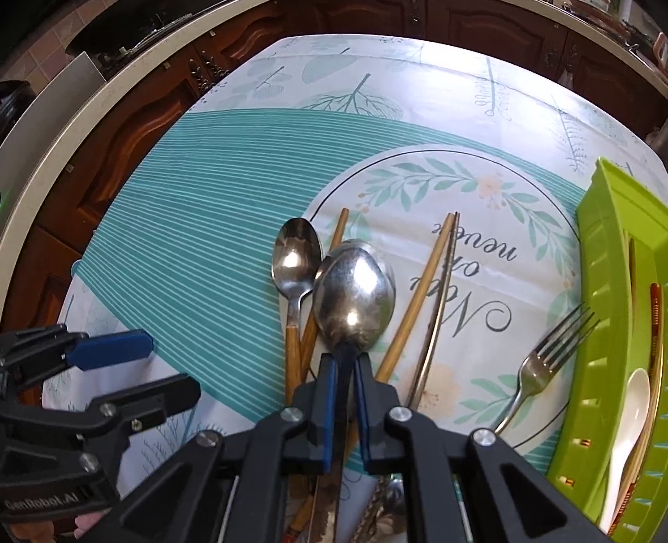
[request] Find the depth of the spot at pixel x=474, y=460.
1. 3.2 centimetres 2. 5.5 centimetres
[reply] 2
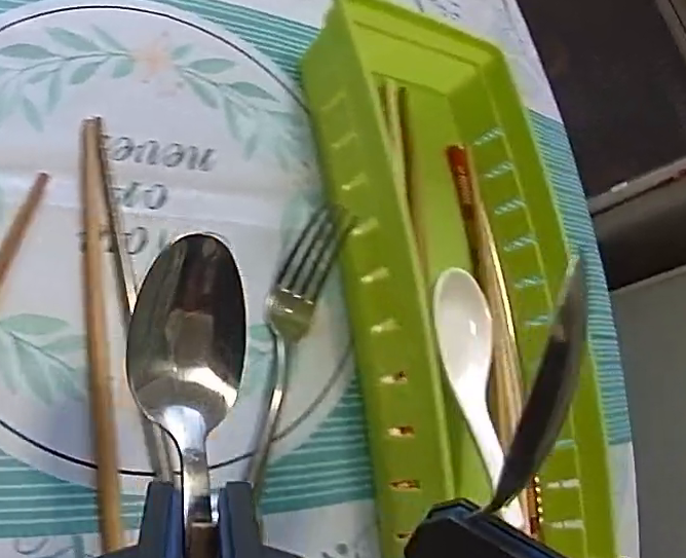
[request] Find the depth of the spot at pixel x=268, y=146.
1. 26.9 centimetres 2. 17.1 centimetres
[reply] 1
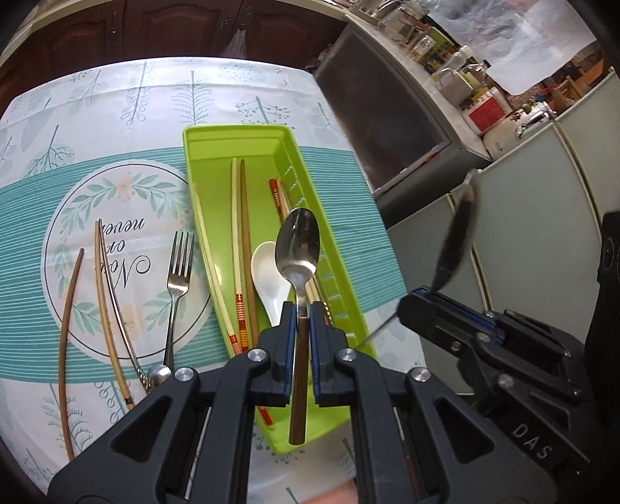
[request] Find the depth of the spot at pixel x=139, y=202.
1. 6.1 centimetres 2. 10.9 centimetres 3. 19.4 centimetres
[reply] 3
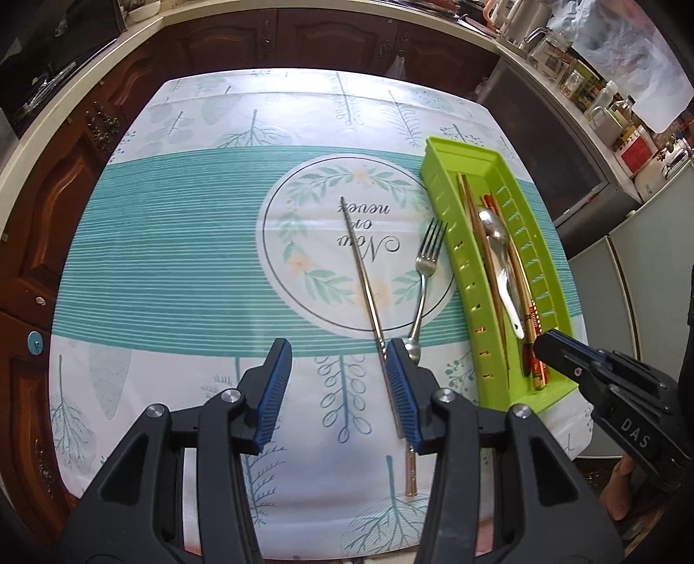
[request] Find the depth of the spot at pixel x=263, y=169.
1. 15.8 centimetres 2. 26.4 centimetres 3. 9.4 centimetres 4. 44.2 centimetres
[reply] 2
